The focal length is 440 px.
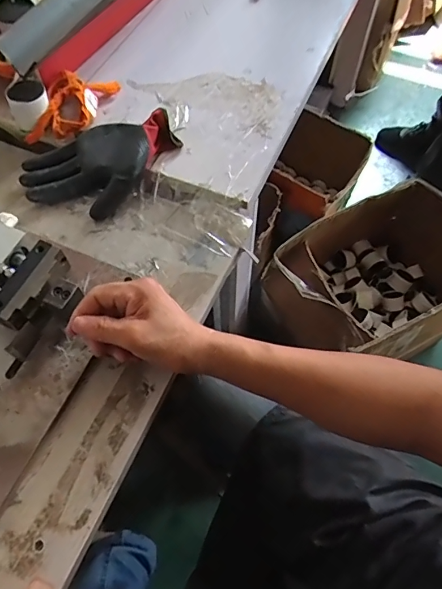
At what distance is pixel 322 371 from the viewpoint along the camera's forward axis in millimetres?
416

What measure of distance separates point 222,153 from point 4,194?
0.965 feet

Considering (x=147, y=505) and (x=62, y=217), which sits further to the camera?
(x=147, y=505)

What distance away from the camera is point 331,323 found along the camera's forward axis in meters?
0.907

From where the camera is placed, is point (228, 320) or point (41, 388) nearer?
point (41, 388)

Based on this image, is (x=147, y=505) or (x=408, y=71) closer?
(x=147, y=505)

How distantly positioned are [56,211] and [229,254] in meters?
0.234

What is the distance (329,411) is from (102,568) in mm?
651

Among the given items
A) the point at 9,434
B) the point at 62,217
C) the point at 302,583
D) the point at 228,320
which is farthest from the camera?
the point at 228,320

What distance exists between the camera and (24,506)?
0.402m

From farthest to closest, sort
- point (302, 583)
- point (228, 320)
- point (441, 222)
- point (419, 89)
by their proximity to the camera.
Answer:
point (419, 89) → point (441, 222) → point (228, 320) → point (302, 583)

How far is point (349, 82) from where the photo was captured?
5.226ft

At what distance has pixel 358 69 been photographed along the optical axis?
5.118 ft

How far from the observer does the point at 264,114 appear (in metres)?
0.616

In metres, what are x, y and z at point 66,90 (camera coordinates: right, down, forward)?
(-0.214, -0.283, 0.604)

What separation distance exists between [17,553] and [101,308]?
0.744 ft

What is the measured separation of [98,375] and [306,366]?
214 mm

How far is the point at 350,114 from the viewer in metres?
1.792

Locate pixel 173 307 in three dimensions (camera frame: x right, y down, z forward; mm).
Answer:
(-46, 12, 421)

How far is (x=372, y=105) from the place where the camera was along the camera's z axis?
1783 millimetres

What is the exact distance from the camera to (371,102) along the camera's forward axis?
1.783 meters

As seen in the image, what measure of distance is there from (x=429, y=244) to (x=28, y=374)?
1.103 m

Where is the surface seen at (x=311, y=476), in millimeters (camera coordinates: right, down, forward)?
(106, 213, 510)
